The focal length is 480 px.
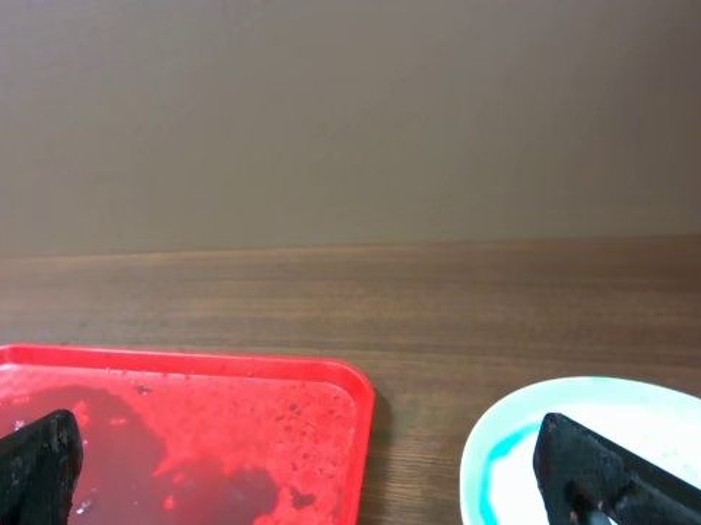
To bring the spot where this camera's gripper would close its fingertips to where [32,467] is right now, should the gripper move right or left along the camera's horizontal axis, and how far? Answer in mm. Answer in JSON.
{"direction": "left", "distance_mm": 44}

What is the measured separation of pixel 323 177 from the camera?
0.599m

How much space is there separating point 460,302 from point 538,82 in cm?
25.5

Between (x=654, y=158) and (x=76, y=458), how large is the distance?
24.60 inches

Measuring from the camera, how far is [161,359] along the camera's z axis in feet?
1.346

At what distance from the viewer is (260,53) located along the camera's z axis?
54.0 cm

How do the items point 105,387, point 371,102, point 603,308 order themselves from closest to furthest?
point 105,387
point 603,308
point 371,102

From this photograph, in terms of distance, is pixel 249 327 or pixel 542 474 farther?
pixel 249 327

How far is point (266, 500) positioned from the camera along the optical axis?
287 mm

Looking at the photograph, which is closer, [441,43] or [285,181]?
[441,43]

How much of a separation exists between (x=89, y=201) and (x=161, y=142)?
15.5 cm

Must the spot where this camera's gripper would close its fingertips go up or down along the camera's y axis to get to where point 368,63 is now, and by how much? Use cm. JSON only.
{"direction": "up", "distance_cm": 25.9}

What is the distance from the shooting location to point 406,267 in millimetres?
565

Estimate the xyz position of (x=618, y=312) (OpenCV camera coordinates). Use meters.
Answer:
(0.242, 0.046, 0.452)

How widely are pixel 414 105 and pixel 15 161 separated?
0.557 meters

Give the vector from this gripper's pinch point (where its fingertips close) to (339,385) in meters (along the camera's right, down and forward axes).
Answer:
(-0.001, 0.063, 0.281)

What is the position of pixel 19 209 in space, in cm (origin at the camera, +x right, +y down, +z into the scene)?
(-49.7, -8.0, 66.7)

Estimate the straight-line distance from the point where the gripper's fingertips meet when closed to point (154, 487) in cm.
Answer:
26.3

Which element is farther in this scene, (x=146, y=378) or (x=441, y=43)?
(x=441, y=43)

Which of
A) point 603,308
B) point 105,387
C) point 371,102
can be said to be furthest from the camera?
point 371,102

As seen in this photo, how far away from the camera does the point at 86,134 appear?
60.4 cm

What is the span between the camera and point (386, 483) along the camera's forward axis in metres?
0.298

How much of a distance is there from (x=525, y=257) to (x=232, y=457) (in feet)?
1.307

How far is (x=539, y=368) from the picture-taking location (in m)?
0.390

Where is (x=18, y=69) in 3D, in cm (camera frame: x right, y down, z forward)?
(-43.1, -25.2, 57.3)

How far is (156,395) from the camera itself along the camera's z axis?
15.00 inches

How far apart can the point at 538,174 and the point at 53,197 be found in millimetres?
656
